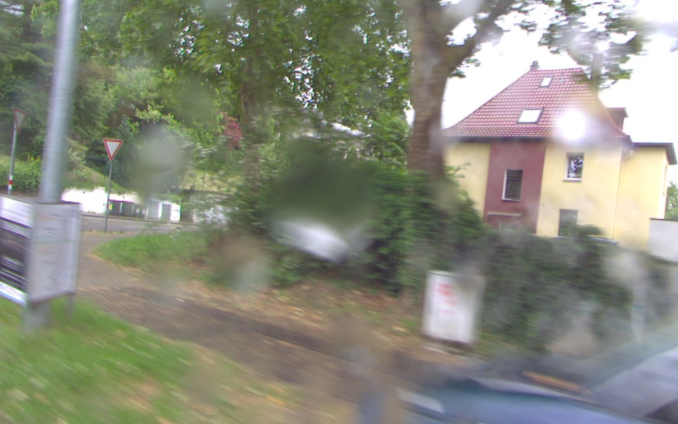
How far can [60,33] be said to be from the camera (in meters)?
5.23

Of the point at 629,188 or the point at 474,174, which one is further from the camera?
the point at 474,174

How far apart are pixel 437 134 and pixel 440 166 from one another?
51cm

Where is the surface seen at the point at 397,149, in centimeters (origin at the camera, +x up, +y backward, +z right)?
(205, -1783, 203)

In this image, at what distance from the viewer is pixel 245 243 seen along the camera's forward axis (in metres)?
11.4

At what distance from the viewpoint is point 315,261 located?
418 inches

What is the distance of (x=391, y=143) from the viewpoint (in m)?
16.8

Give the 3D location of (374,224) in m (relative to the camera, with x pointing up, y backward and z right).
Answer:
(-0.20, -9.09, 0.64)

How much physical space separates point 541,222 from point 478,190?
13.6ft

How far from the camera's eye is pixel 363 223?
417 inches

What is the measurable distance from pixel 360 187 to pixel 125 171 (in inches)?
1282

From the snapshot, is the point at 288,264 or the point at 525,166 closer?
the point at 288,264

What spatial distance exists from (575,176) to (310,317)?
23616mm

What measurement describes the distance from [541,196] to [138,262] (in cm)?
2231

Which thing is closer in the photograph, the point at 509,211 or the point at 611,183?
the point at 611,183

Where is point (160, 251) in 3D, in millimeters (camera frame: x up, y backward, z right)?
(-892, -12611, -4045)

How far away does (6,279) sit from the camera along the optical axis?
511cm

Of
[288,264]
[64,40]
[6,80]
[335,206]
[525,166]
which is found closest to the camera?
[64,40]

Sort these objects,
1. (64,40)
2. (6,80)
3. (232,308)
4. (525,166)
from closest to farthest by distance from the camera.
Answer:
(64,40)
(232,308)
(525,166)
(6,80)

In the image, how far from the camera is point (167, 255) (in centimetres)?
1240

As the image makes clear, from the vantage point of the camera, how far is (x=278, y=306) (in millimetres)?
8697

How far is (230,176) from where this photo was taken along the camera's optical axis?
12.8 meters

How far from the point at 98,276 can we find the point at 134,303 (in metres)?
2.56
